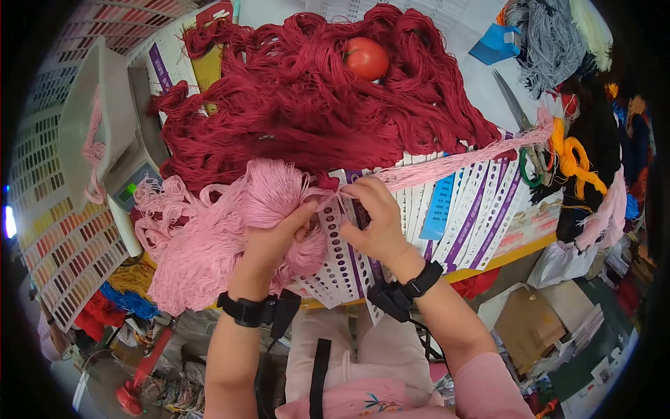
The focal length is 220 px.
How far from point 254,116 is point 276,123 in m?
0.040

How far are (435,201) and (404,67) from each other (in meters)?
0.191

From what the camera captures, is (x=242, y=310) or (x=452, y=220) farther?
(x=452, y=220)

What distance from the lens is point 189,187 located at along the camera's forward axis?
0.853ft

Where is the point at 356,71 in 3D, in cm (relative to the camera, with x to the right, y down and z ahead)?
(2.3, -14.7, 19.3)

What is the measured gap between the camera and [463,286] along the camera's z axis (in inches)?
22.10

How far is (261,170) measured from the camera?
23.2 cm

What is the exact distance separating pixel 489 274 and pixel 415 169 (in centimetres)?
57.2

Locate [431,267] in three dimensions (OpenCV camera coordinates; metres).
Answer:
(0.127, 0.077, 0.259)

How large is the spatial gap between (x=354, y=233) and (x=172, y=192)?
255 millimetres

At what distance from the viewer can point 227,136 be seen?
226mm

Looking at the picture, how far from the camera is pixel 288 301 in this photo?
0.837 ft

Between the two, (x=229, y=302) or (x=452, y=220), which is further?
(x=452, y=220)

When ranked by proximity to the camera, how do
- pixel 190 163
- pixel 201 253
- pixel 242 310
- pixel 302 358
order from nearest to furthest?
pixel 242 310
pixel 190 163
pixel 201 253
pixel 302 358

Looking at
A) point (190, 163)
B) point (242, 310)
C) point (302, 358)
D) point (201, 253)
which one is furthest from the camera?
point (302, 358)

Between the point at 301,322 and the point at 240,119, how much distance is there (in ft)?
1.581

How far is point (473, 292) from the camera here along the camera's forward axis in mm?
565

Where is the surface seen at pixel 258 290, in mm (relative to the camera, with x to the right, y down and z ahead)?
(-92, 96, 233)

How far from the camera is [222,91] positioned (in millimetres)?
209

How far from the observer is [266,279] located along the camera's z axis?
239 millimetres

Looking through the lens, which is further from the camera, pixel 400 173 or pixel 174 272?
pixel 174 272

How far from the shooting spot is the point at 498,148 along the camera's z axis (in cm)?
23.7

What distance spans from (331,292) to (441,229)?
22.0 cm
